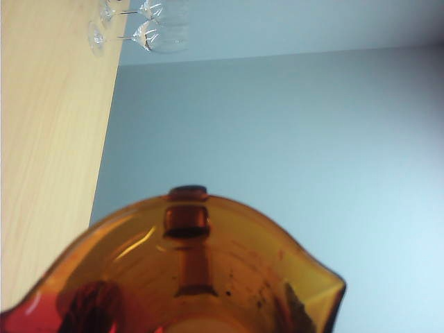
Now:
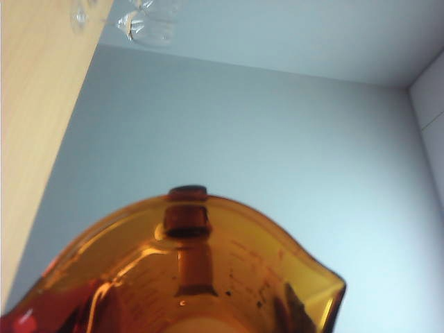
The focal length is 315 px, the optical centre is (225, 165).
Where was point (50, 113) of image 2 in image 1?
[86, 134]
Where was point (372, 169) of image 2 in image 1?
[420, 135]
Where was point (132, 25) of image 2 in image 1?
[146, 35]
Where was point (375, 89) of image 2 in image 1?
[409, 50]
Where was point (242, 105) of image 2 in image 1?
[269, 95]
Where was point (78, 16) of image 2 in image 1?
[95, 38]
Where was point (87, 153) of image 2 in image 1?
[130, 169]
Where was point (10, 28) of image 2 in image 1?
[34, 60]
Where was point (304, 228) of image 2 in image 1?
[356, 209]
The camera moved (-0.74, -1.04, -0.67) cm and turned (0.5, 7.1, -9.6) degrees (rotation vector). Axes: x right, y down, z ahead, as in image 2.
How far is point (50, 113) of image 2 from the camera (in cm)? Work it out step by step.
In image 1: (86, 134)
Lens distortion: small
Corrected for the turn = (86, 134) rotated by (-0.5, -7.1, 9.6) degrees = (44, 107)
Parallax in x = 44 - 50 = -6 px, too small to triangulate
Depth by eye ≈ 60.4 cm
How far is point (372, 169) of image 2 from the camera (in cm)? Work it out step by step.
In image 1: (420, 135)
Lens distortion: small
Corrected for the turn = (420, 135) rotated by (-0.5, -7.1, 9.6) degrees = (372, 167)
Parallax in y = 167 - 169 = -2 px, too small to triangulate
Depth by eye ≈ 194.0 cm
